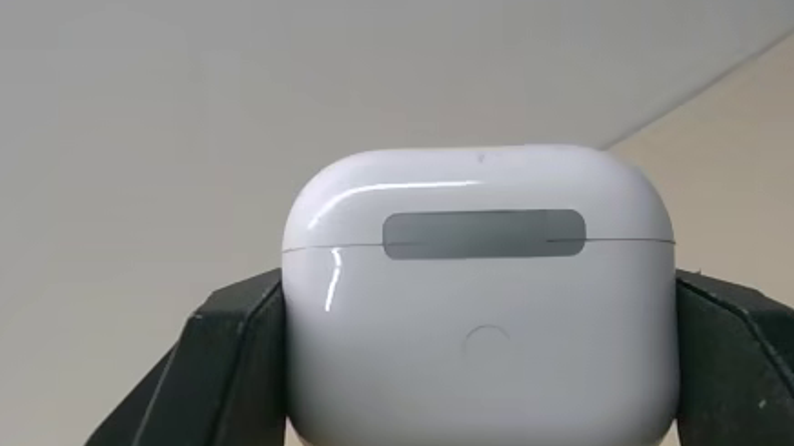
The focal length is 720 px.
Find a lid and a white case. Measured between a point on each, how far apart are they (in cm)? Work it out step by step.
Lid: at (539, 193), depth ≈ 8.7 cm
White case: at (478, 293), depth ≈ 8.7 cm
Offset across the image ≈ 1.4 cm
Depth offset = 8.7 − 8.7 = 0.0 cm
Total distance = √(offset across the image² + depth offset²) = √(1.4² + 0.0²) = 1.4 cm
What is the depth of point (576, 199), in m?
0.087
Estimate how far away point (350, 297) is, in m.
0.087
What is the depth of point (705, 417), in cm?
8.4
